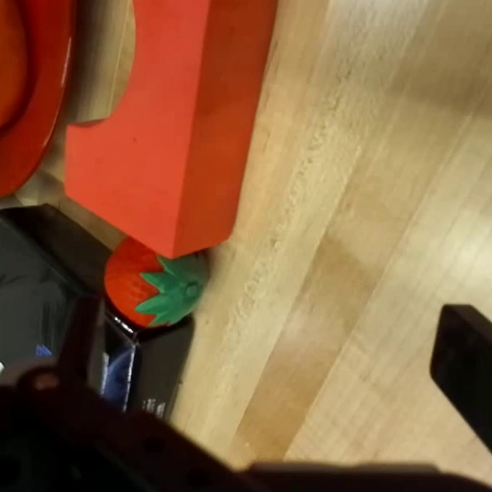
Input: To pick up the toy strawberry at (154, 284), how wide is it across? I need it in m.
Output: 0.045 meters
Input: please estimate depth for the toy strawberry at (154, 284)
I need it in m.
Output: 0.265 meters
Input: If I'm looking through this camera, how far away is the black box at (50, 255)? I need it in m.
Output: 0.333 meters
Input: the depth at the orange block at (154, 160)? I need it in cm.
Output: 24.3 centimeters
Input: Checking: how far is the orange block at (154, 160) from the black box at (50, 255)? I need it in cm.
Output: 11.4 centimeters
